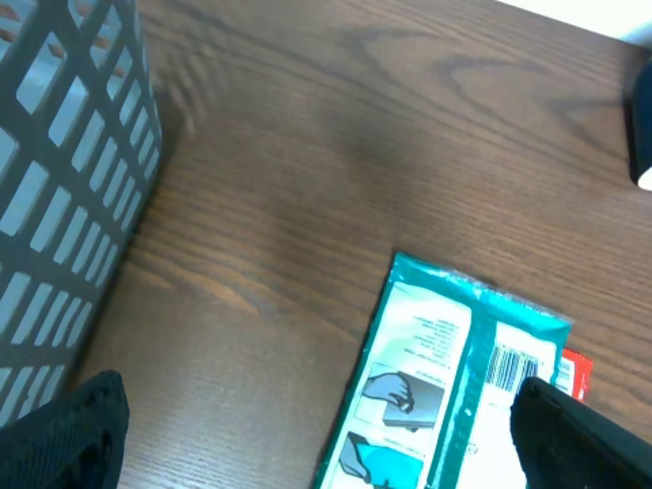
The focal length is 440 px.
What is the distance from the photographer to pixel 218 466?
28.2 centimetres

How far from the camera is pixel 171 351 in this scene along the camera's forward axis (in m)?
0.299

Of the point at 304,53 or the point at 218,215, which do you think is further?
the point at 304,53

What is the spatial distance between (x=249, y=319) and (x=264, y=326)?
0.012 metres

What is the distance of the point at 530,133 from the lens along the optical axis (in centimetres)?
38.4

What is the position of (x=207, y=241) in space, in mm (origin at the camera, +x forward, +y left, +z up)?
(323, 87, 3)

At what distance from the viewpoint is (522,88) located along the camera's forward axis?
397 mm

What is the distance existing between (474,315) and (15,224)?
10.80 inches

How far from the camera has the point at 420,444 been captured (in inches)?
11.12

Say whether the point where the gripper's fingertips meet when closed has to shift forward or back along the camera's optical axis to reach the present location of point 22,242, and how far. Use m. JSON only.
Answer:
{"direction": "forward", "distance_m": 0.064}

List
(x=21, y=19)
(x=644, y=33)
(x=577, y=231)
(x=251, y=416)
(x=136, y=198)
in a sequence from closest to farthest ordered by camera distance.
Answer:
(x=21, y=19) < (x=136, y=198) < (x=251, y=416) < (x=577, y=231) < (x=644, y=33)

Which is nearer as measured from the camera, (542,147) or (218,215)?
(218,215)

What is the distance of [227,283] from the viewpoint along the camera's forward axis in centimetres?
31.6

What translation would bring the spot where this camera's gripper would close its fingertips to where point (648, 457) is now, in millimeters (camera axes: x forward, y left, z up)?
(-33, -47, 3)

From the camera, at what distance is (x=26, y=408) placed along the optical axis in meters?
0.210

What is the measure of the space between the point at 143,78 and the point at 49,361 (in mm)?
151

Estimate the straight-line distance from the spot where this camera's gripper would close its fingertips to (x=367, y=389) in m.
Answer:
0.209

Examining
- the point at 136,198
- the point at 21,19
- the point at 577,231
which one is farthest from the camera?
the point at 577,231

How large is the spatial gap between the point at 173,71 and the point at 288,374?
258mm

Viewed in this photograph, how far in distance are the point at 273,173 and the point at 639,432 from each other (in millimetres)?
334

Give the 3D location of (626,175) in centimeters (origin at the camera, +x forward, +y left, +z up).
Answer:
(38.4, -26.4, 6.0)

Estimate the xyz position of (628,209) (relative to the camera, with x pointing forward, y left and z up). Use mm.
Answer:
(373, -259, 30)

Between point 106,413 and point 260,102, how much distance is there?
313mm

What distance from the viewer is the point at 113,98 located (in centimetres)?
19.6

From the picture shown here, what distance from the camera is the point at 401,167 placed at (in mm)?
359

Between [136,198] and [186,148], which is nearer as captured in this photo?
[136,198]

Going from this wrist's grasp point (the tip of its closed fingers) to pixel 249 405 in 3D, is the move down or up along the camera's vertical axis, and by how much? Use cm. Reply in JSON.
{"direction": "down", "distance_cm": 7.4}
